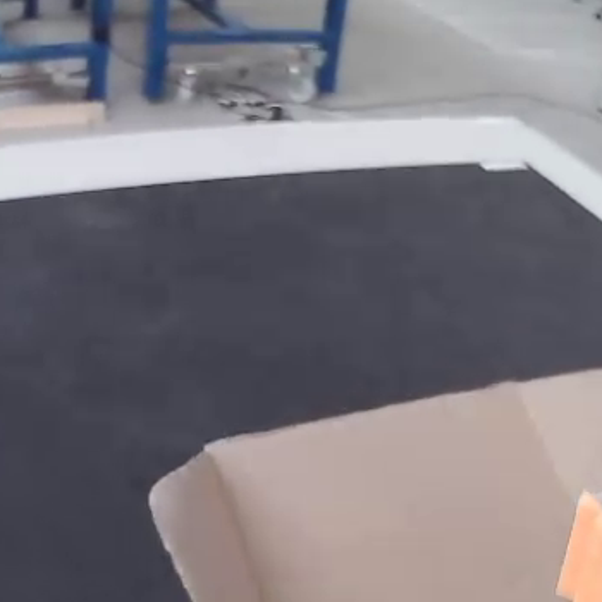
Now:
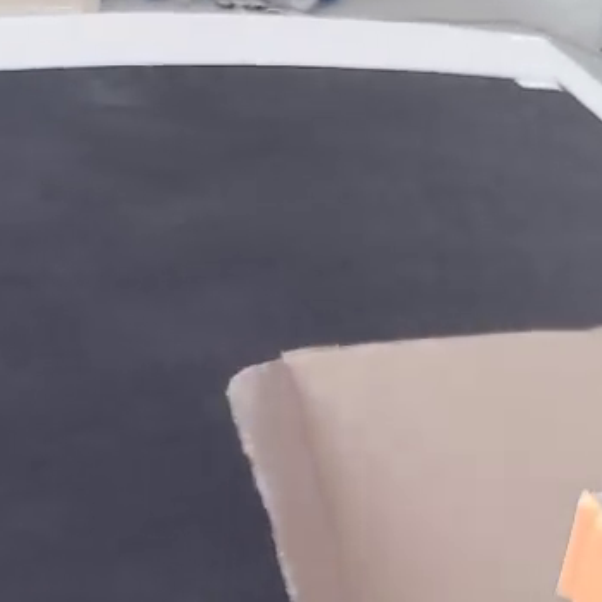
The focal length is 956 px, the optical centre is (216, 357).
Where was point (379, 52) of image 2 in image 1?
[352, 152]
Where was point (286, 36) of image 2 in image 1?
[264, 146]
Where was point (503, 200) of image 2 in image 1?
[465, 282]
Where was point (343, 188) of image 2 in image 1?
[314, 287]
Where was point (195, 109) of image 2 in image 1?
[179, 225]
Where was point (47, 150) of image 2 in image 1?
[47, 273]
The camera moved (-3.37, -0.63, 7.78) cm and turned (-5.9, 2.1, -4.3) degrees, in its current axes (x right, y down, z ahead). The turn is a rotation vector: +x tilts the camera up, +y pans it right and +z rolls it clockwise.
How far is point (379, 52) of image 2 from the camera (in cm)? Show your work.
In image 1: (352, 152)
Lens distortion: too large to triangulate
Depth by eye ≈ 92.8 cm
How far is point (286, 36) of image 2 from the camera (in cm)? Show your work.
In image 1: (264, 146)
Lens distortion: too large to triangulate
Depth by eye ≈ 91.2 cm
